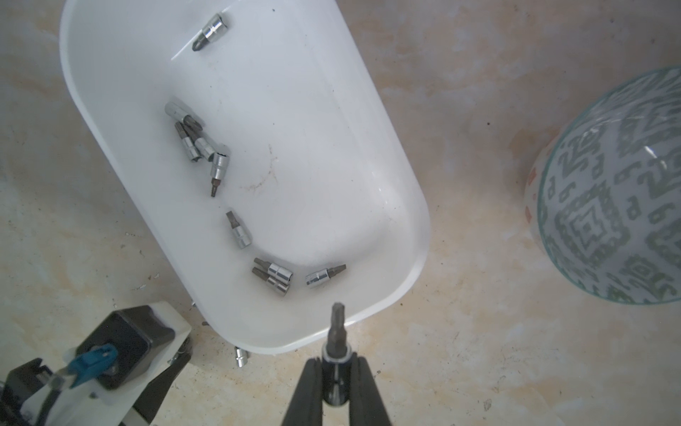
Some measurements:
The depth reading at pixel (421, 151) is 191 millimetres.
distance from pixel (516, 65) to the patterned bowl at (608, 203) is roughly 114 millimetres
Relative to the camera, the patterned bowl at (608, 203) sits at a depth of 172 millimetres.
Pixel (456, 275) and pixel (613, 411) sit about 178 millimetres from each other.
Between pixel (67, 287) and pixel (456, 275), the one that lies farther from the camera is pixel (67, 287).
